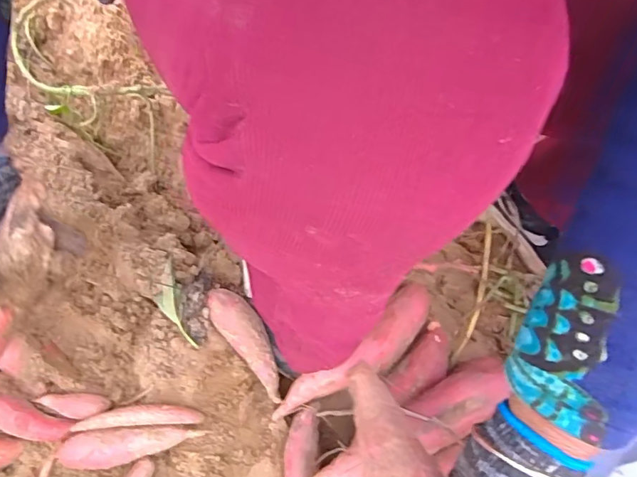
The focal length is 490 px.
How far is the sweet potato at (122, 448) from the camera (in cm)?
51.2
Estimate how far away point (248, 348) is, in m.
0.522
